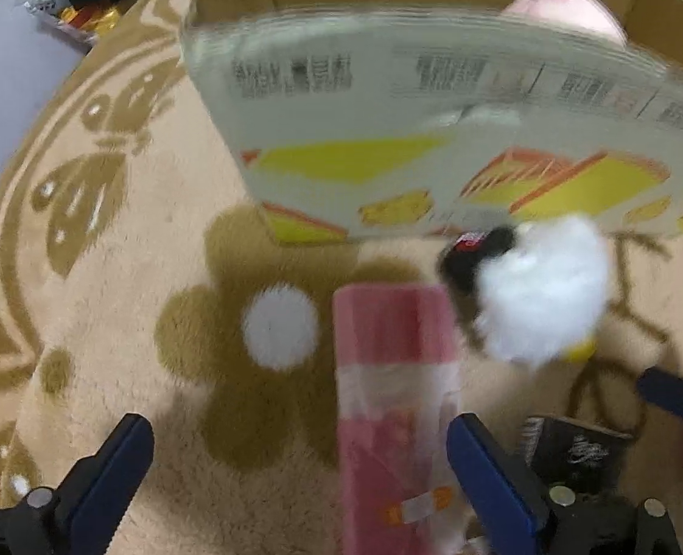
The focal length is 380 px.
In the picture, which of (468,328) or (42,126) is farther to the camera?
(42,126)

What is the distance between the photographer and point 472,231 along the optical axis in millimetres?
154

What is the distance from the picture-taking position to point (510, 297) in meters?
0.114

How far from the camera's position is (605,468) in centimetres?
10.5

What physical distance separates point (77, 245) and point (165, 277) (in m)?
0.082

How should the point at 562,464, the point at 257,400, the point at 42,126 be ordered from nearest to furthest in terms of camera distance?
the point at 562,464
the point at 257,400
the point at 42,126

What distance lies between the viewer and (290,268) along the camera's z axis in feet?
0.532

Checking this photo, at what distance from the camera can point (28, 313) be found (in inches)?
6.77

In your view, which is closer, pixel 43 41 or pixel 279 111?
pixel 279 111

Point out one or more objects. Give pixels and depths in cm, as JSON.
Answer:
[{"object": "rug", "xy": [184, 256], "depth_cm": 16.6}, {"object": "cardboard box", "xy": [428, 116], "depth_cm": 8.9}, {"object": "pink pack", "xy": [391, 463], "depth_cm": 11.2}]

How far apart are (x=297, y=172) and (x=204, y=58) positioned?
50 mm

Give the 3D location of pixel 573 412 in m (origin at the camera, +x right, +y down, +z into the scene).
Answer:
(0.104, 0.056, 0.135)

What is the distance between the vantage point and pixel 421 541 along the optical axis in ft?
0.343

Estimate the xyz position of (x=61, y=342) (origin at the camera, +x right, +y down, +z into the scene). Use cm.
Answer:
(-14.2, 3.1, 15.0)

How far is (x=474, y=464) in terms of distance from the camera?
0.090 meters

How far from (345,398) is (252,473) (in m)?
0.053

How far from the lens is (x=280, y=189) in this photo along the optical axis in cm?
12.1
